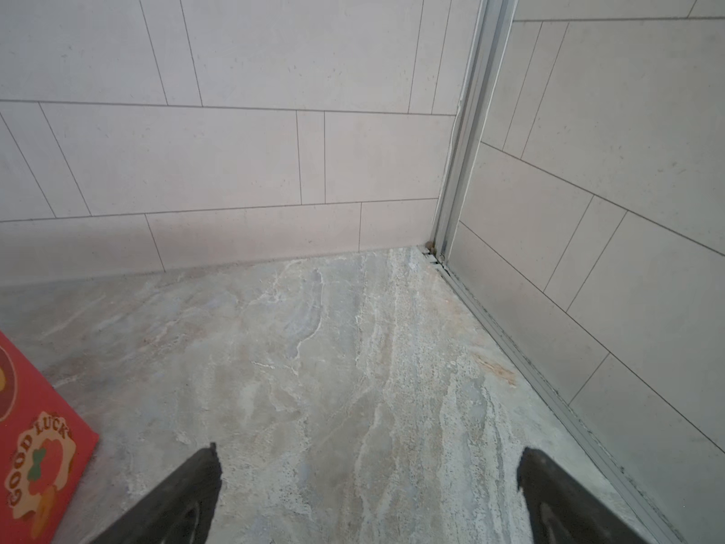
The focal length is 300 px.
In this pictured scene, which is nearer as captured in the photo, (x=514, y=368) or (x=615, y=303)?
(x=615, y=303)

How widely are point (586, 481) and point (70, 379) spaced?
49.0 cm

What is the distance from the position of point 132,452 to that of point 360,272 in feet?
1.071

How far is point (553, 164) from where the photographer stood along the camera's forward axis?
34.1 centimetres

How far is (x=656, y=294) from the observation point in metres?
0.253

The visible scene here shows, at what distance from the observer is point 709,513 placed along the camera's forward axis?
225mm

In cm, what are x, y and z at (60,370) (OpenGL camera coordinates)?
(-30.7, -9.3, -31.1)

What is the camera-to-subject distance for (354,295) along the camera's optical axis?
1.423 ft

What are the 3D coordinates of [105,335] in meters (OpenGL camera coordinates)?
(-0.293, -0.068, -0.350)

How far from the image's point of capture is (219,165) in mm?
427

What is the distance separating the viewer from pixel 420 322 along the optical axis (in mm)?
398

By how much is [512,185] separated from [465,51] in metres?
0.193

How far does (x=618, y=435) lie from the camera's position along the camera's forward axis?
291 mm

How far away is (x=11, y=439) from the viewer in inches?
7.06

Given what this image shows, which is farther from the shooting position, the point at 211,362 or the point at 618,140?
the point at 211,362

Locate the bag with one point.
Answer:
(3,425)

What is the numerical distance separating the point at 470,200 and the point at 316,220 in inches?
9.78

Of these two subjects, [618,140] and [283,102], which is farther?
[283,102]
